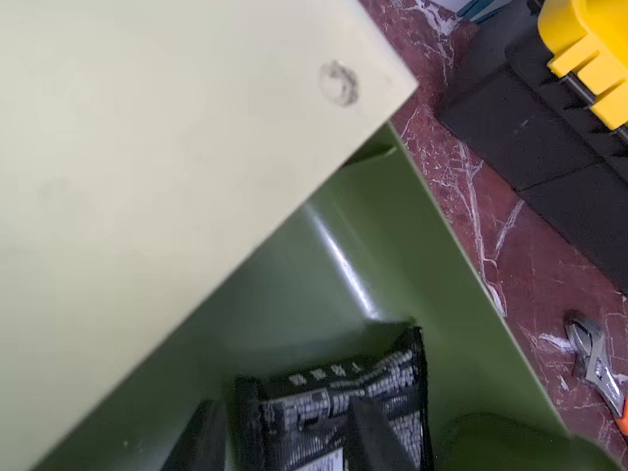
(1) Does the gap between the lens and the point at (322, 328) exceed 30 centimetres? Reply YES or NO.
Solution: NO
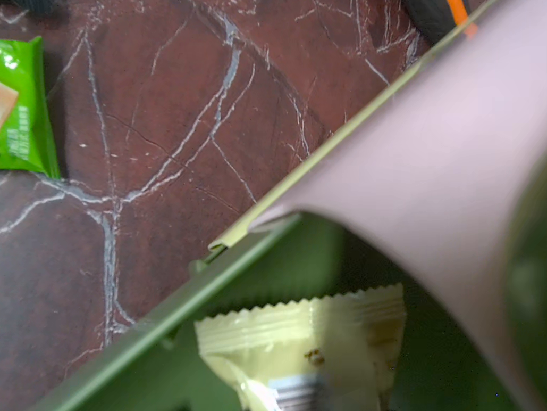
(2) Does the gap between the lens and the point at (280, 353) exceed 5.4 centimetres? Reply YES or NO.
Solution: YES
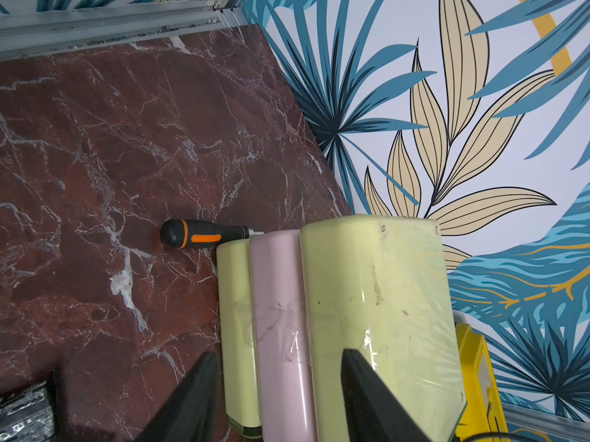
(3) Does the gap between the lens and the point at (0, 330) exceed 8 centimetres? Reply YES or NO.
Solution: YES
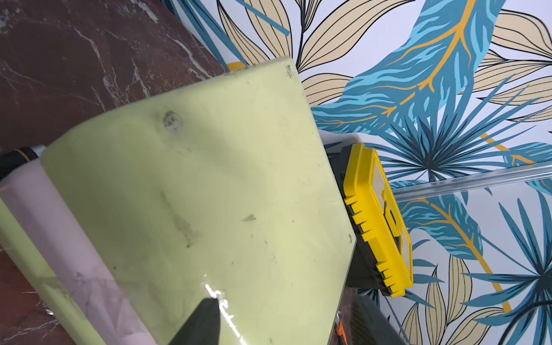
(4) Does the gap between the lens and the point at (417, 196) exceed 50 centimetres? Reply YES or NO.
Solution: YES
